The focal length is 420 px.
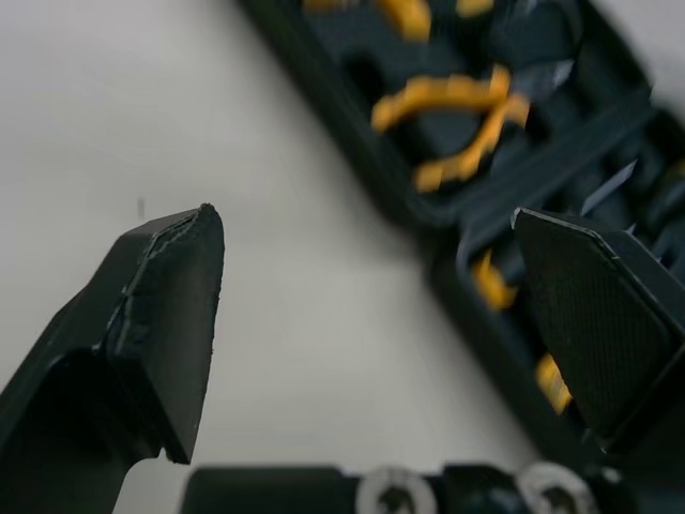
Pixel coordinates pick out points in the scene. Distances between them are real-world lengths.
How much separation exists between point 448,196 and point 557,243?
0.115 m

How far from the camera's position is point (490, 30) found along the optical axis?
0.247 metres

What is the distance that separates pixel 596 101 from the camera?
0.846 ft

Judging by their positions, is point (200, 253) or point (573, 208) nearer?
point (200, 253)

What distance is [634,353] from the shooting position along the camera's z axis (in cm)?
6.1

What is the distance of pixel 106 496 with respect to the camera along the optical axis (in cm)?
6.1

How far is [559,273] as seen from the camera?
0.080 metres

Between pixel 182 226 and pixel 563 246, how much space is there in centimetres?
7.1

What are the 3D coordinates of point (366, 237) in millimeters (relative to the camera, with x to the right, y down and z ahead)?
(10, -9, 189)

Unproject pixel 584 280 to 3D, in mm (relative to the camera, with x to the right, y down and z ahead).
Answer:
(41, 4, 71)

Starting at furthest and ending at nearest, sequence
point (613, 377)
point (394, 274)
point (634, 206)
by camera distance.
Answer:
1. point (634, 206)
2. point (394, 274)
3. point (613, 377)

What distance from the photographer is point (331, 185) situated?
194 millimetres

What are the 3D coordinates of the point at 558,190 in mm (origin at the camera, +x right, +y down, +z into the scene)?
(114, -35, 222)

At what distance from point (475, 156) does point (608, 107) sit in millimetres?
121

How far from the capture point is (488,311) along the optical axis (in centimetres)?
17.6

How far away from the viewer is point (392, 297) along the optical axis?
18.1 cm

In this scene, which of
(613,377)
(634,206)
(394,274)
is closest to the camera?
(613,377)

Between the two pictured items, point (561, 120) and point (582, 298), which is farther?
point (561, 120)

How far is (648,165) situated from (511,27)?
0.119m

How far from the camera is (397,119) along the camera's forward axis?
203 millimetres

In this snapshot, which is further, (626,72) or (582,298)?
(626,72)

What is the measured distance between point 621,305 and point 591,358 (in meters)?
0.012

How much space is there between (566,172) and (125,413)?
0.768ft
